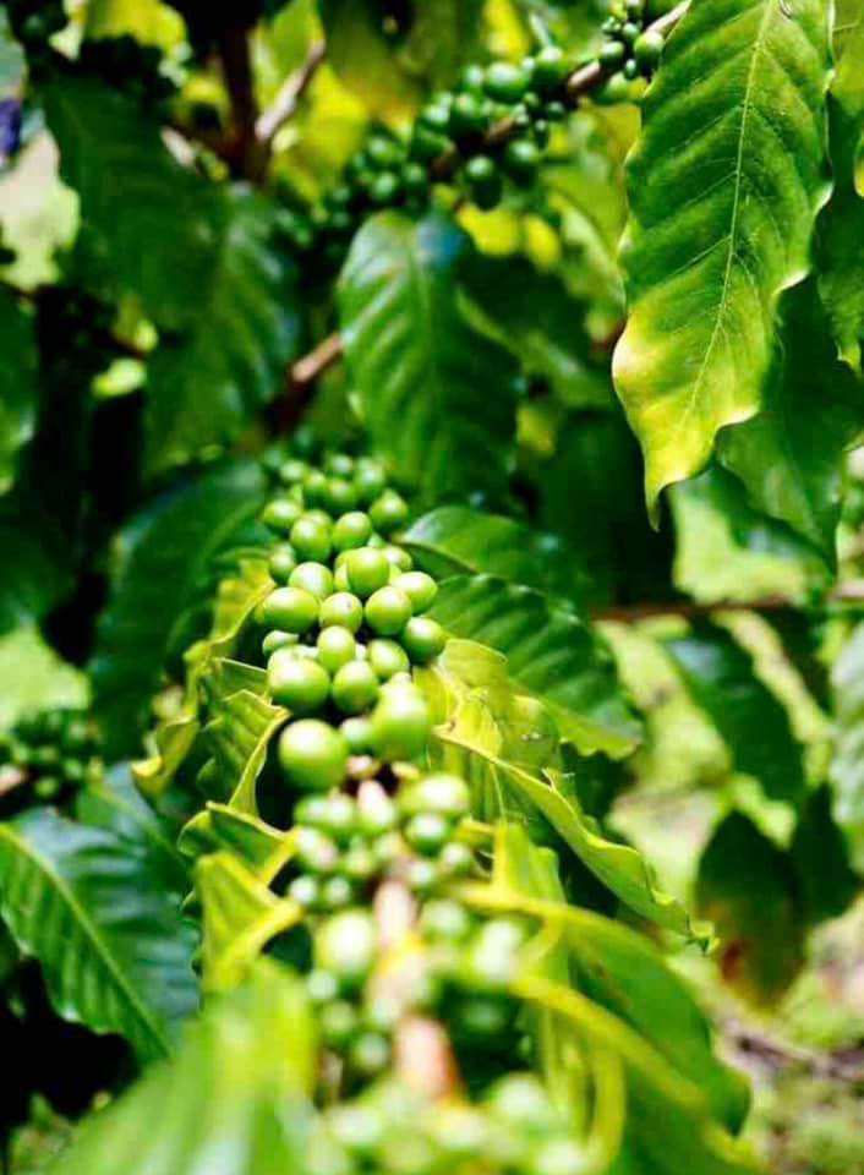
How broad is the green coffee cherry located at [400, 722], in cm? 1.3 centimeters
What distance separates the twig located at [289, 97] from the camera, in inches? 27.1 inches
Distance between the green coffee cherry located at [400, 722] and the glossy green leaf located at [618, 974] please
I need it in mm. 57 millimeters
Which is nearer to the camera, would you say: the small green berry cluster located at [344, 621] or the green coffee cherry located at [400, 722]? the green coffee cherry
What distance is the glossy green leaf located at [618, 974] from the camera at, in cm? 34.6 centimeters
